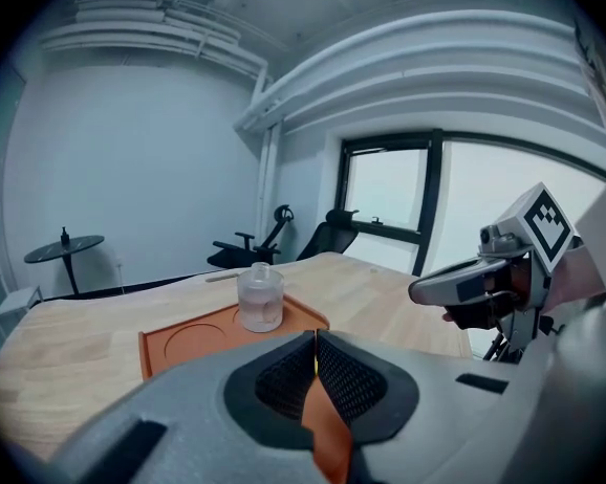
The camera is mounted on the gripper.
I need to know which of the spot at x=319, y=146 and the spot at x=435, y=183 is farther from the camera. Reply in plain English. I think the spot at x=319, y=146.
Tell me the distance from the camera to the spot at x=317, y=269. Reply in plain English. It's about 0.66 m away.
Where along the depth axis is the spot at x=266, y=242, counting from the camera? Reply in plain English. Somewhere near 1.39 m.
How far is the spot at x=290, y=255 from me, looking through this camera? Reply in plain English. Estimated at 1.79 m.
